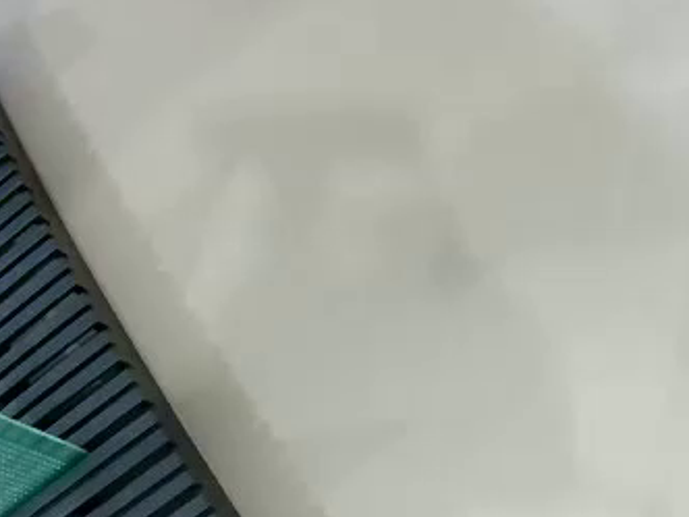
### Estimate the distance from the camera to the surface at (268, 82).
11.1 inches

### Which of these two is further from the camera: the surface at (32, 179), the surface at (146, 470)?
the surface at (32, 179)

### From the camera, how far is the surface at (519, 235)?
10.0 inches

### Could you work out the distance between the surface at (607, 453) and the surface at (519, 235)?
3.1 inches

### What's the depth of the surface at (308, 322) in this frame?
10.1 inches

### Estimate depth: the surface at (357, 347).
9.9 inches

